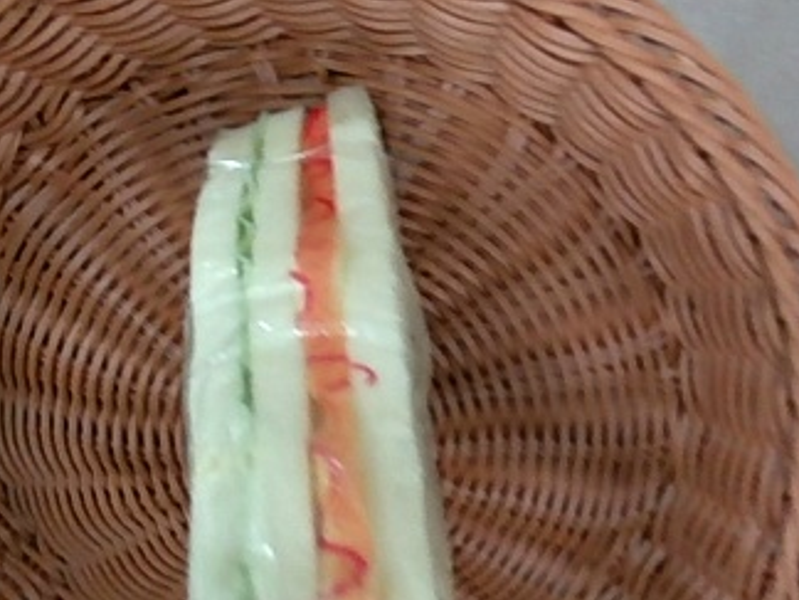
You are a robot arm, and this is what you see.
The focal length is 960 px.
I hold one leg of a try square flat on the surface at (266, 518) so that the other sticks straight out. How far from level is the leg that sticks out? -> 42°
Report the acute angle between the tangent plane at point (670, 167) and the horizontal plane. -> 60°
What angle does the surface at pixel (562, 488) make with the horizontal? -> 6°
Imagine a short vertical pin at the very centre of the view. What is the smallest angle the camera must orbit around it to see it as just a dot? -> 18°
